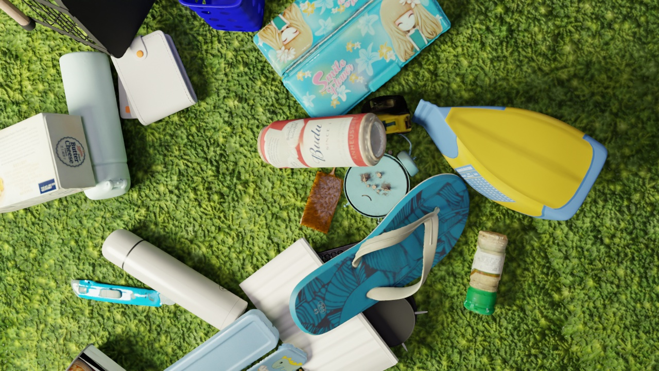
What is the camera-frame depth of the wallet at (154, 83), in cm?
69.1
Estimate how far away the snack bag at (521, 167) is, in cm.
58.6
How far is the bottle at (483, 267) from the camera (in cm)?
64.9
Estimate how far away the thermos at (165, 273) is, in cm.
69.0
